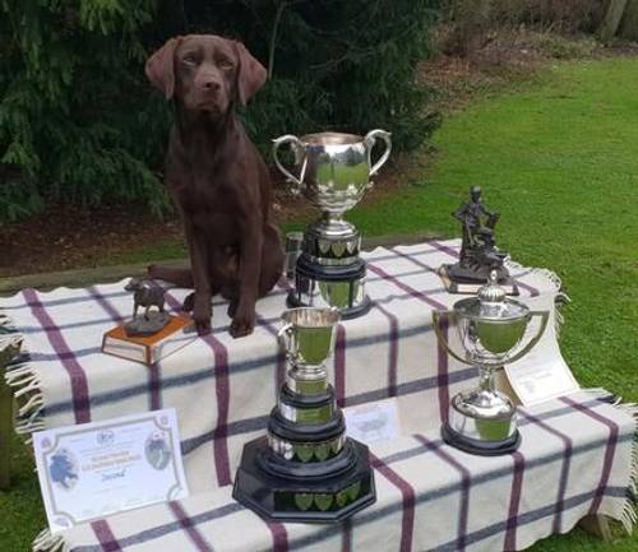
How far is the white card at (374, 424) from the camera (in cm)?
246.7
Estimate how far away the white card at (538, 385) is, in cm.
269.5
